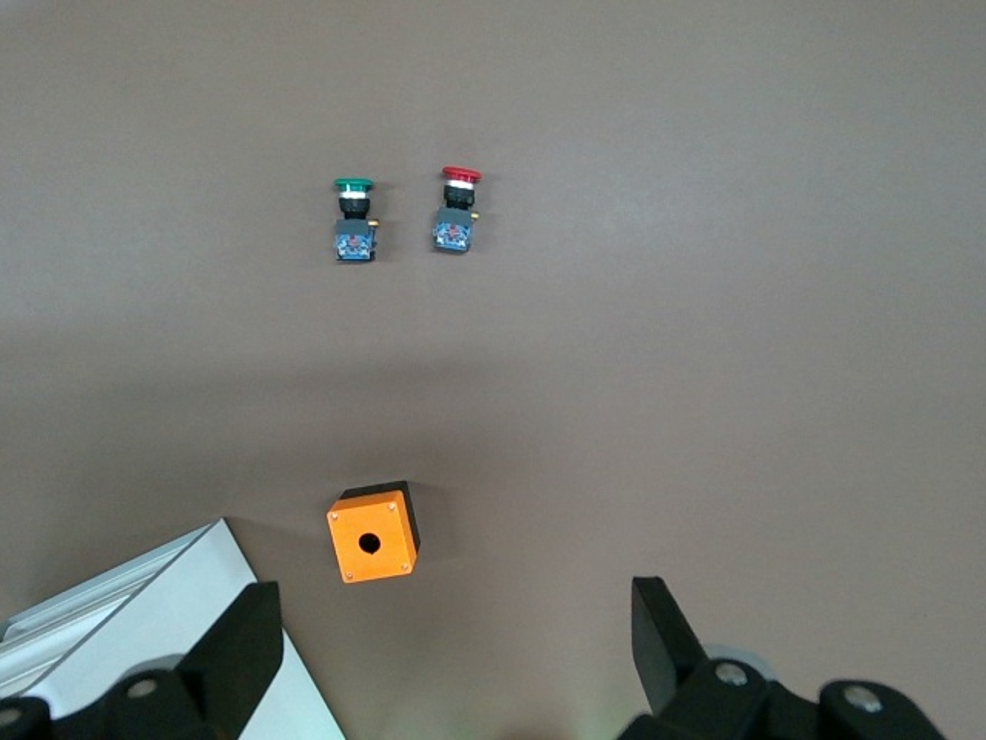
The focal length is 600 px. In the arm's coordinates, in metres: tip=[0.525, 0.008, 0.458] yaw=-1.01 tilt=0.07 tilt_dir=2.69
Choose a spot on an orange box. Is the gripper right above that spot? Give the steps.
Orange box: at (372, 520)
Going straight down, the gripper lands at: (506, 362)
Gap right in the picture ≈ -0.133 m
Gap up in the picture ≈ -0.148 m
Picture right, in the arm's axes = (cos(yaw), sin(yaw)) = (cos(-1.01), sin(-1.01)) = (0.532, -0.847)
Picture up, in the arm's axes = (-sin(yaw), cos(yaw)) = (0.847, 0.532)
Move = gap right × picture right + gap up × picture up = -0.133 × (0.532, -0.847) + (-0.148) × (0.847, 0.532) = (-0.196, 0.034) m
New position = tip + move = (0.525, 0.008) + (-0.196, 0.034) = (0.329, 0.042) m
Distance to move = √((-0.196)² + 0.034²) = 0.199 m
Lined up (within 0.02 m)? 0.199 ≥ 0.02, so no
